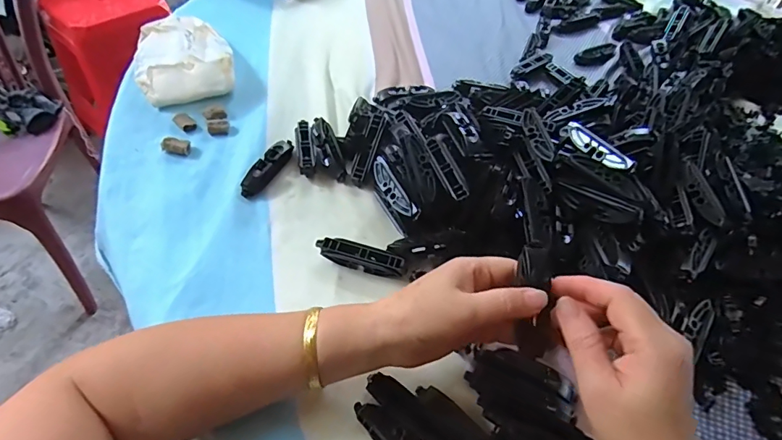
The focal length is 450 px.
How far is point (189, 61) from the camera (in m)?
0.529
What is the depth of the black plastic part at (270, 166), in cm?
46.0
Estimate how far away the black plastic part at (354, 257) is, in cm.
39.8
